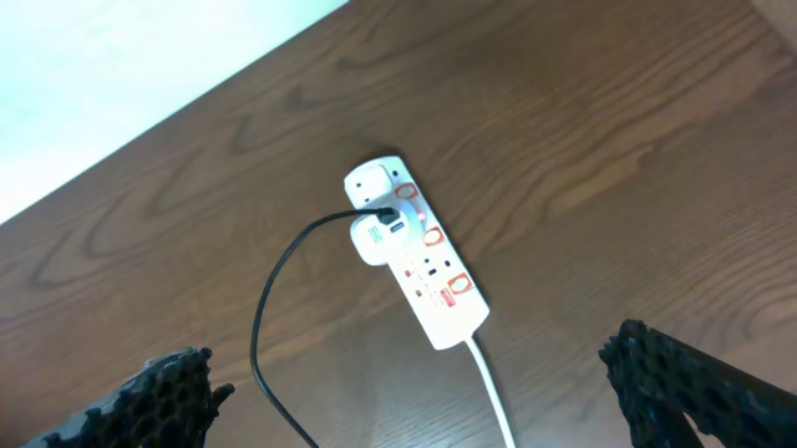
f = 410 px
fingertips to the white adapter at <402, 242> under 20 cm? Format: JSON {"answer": false}
